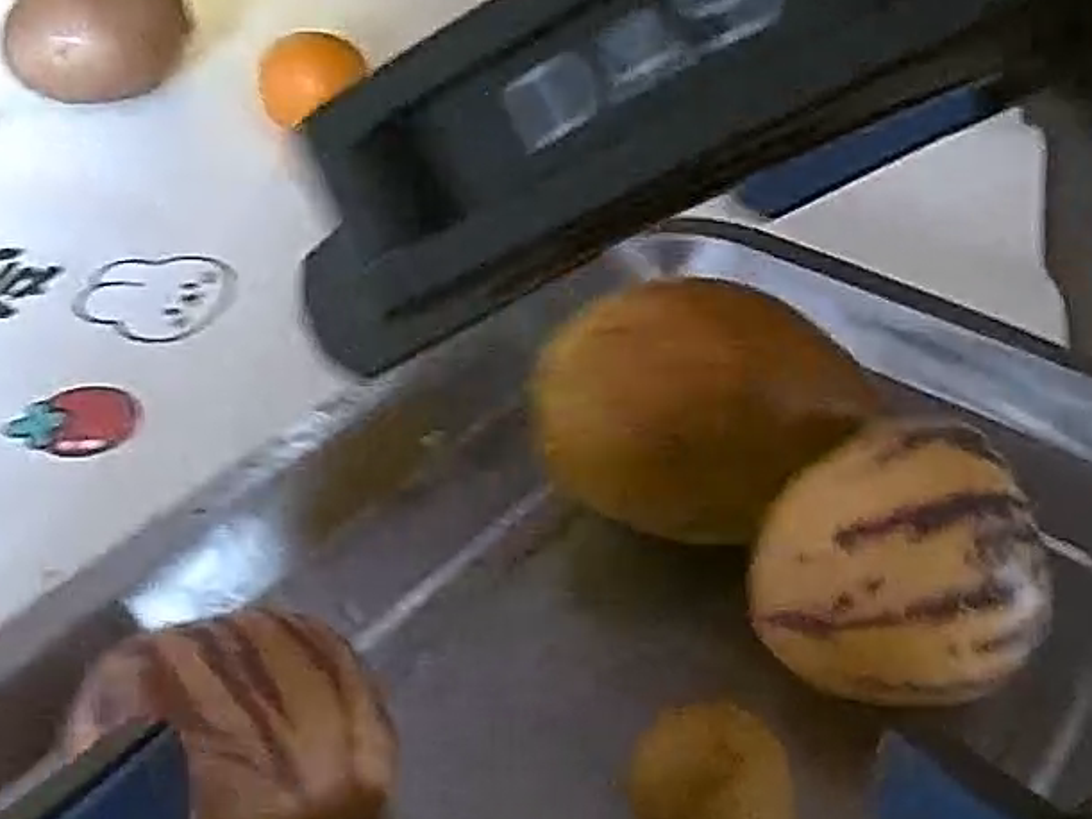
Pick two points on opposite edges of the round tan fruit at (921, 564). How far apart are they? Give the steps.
Real size ≈ 5.2 cm
Endpoints: (751, 564), (1048, 564)
Apparent size = 1048 - 751 = 297 px
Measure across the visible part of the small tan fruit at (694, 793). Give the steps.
Real size ≈ 2.7 cm
Endpoints: (626, 793), (794, 793)
Apparent size = 794 - 626 = 168 px
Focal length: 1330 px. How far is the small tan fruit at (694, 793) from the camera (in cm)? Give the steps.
Distance = focal length * real size / apparent size = 1330 * 2.7 / 168 = 21.4 cm
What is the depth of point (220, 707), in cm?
17.6
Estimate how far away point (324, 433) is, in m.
0.274
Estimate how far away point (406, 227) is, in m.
0.119
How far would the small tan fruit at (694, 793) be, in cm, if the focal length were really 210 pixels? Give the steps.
Distance = focal length * real size / apparent size = 210 * 2.7 / 168 = 3.4 cm
